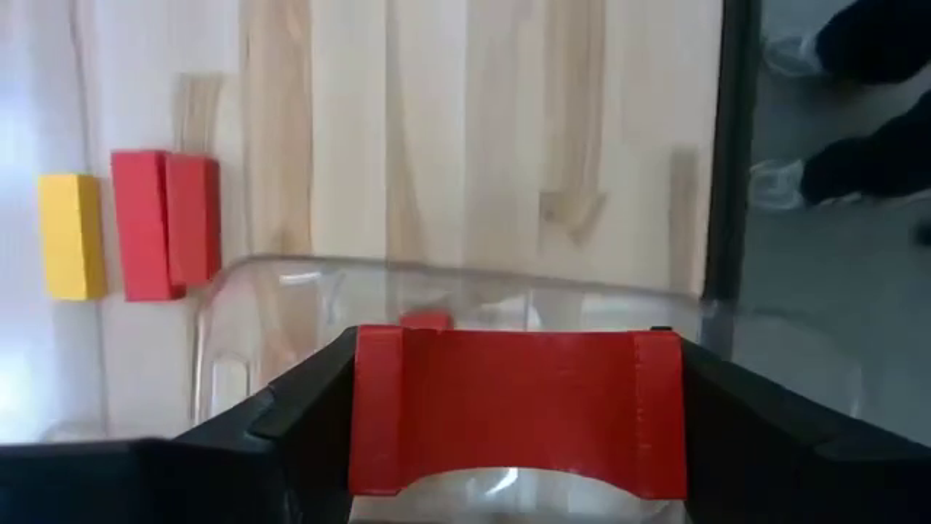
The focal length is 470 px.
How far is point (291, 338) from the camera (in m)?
0.294
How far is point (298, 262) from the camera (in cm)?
28.8
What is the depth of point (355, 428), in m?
0.085
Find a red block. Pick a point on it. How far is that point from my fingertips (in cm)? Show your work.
Where the fingertips would meet: at (513, 349), depth ≈ 11.0 cm
Red block: at (518, 408), depth ≈ 8.9 cm
Ahead = object depth - fingertip depth = 8.9 - 11.0 = -2.1 cm
Right of the fingertips ≈ -0.1 cm
Down from the fingertips ≈ 0.8 cm
Total distance = √(ahead² + right² + down²) = √((-2.1)² + (-0.1)² + 0.8²) = 2.2 cm
